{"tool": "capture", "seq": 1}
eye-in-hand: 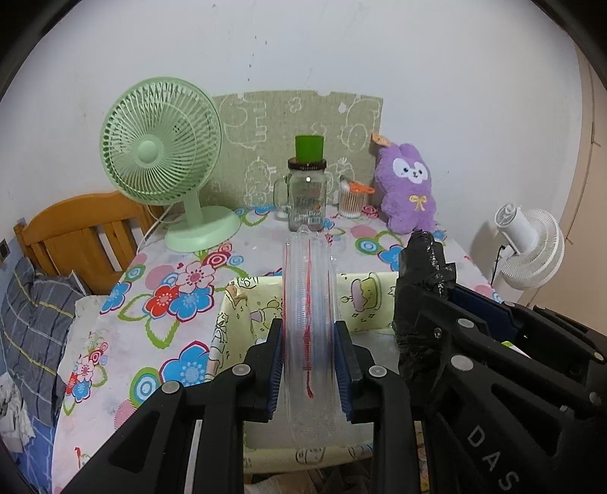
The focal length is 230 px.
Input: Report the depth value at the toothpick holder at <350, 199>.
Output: around 499 millimeters
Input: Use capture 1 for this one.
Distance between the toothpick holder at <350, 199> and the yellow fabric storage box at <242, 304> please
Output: around 374 millimeters
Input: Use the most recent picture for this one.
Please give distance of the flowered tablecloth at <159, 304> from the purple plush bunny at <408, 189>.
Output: around 516 millimeters
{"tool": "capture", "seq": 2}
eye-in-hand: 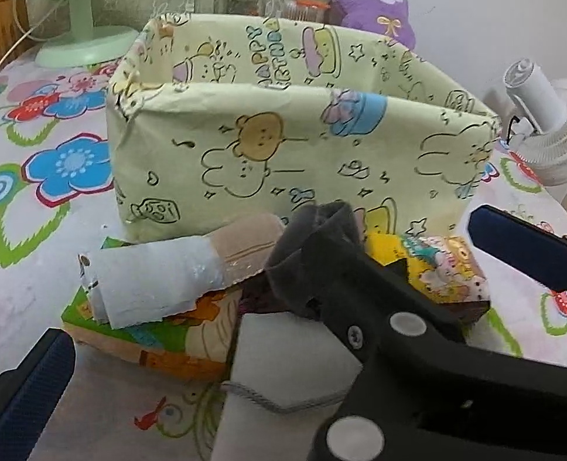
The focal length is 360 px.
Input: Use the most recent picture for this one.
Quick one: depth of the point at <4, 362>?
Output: around 126 millimeters
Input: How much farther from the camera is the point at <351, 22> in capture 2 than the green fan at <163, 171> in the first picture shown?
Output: 224 millimeters
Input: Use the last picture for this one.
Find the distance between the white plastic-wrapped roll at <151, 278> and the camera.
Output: around 133 millimeters
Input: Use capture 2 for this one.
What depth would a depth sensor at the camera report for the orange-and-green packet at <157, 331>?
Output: around 132 millimeters
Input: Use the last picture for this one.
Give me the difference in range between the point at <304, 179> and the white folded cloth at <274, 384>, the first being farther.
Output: around 47 millimeters
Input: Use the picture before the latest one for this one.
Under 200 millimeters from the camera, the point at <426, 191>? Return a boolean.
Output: false
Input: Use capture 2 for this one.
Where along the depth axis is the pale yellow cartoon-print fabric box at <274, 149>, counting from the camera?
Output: around 151 millimeters
